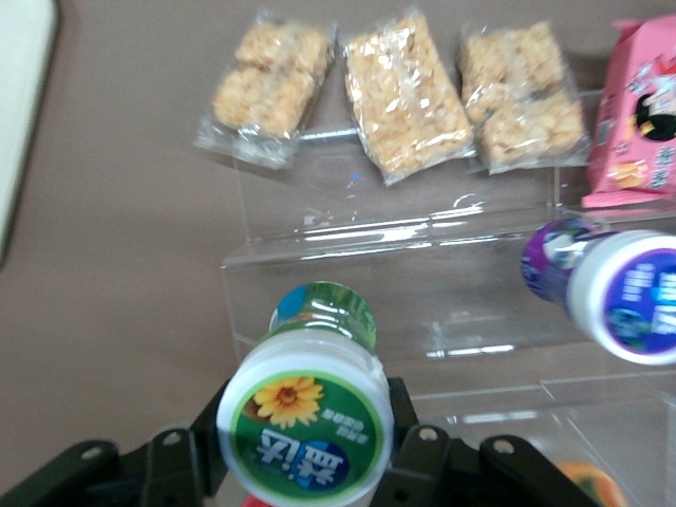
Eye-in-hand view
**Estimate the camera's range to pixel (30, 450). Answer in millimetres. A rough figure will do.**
387

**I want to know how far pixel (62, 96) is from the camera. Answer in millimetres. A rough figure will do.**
329

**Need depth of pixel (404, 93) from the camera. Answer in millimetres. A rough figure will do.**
281

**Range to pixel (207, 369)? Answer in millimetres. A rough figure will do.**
363

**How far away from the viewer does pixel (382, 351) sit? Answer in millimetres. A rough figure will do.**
352

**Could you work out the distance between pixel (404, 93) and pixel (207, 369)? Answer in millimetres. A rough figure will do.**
282

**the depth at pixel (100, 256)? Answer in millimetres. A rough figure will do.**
351

